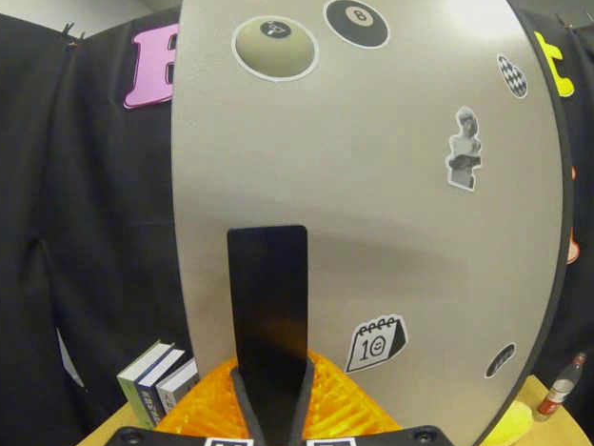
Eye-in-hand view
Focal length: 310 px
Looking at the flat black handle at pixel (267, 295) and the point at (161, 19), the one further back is the point at (161, 19).
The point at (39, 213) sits 70.4 cm from the camera.
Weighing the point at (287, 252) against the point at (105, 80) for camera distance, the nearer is the point at (287, 252).
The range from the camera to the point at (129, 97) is 69.1 cm.
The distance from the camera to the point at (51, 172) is 70.1 cm.
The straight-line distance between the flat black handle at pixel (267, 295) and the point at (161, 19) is 99.8 cm.
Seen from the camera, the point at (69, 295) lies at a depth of 72.4 cm.
